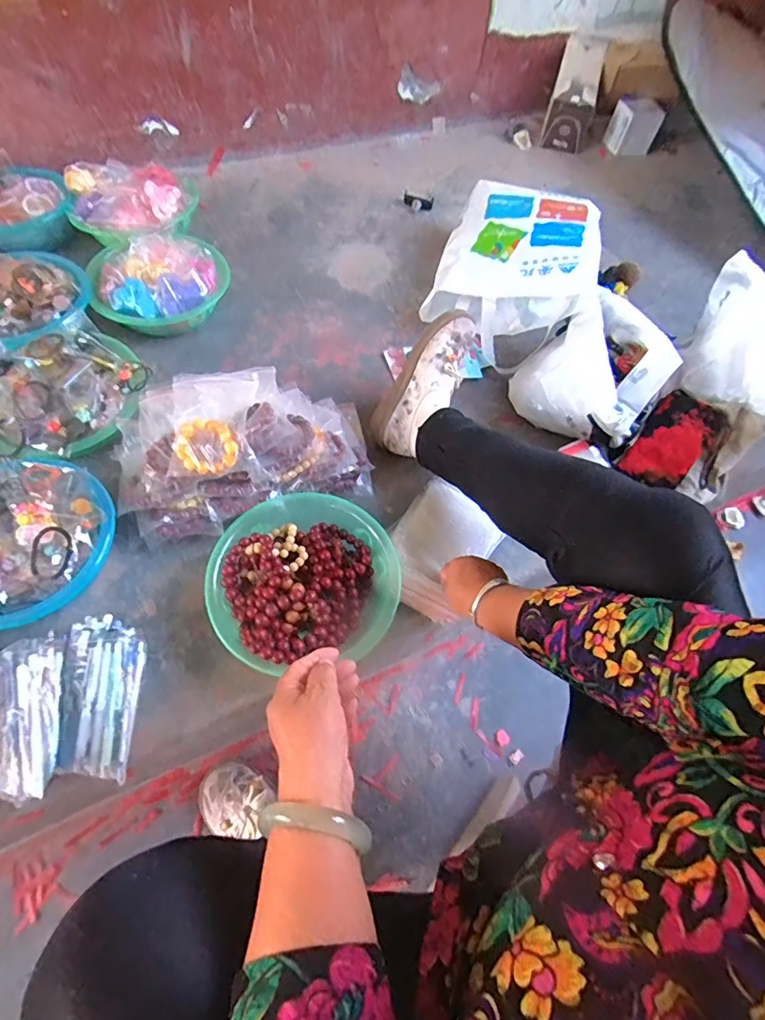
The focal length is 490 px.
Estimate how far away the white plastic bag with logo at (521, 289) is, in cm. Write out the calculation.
Edges: (584, 198), (497, 372)
Real size: about 37.2 cm
Size in the image = sqrt((584 - 497)^2 + (372 - 198)^2) = 195 px
Depth = focal length * real size / size in the image = 490 * 37.2 / 195 = 93.5 cm
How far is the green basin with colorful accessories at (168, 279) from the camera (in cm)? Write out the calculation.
Edges: (87, 273), (231, 273)
Real size: about 25.7 cm
Size in the image = 231 - 87 = 144 px
Depth = focal length * real size / size in the image = 490 * 25.7 / 144 = 87.5 cm
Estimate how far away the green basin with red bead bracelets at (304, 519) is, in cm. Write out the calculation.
Edges: (203, 585), (401, 585)
Real size: about 26.2 cm
Size in the image = 401 - 203 = 198 px
Depth = focal length * real size / size in the image = 490 * 26.2 / 198 = 64.8 cm
